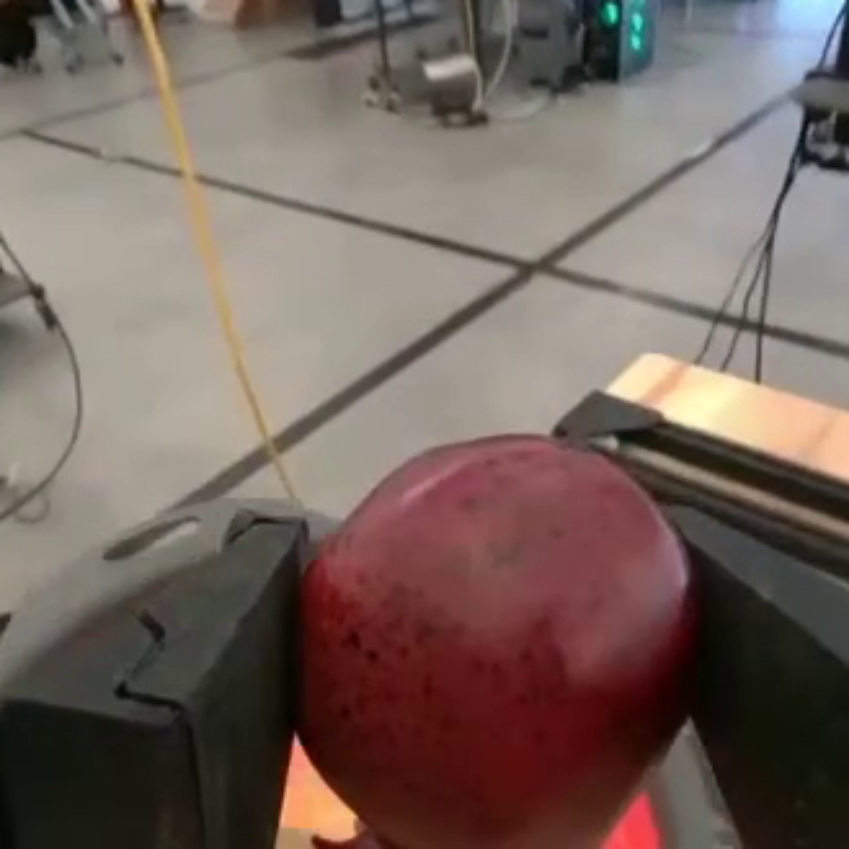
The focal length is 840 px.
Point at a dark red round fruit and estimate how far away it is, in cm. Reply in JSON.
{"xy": [496, 638], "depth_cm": 7.5}
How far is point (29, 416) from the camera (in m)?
2.414
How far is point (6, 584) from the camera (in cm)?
184.4
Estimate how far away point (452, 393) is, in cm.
233.3
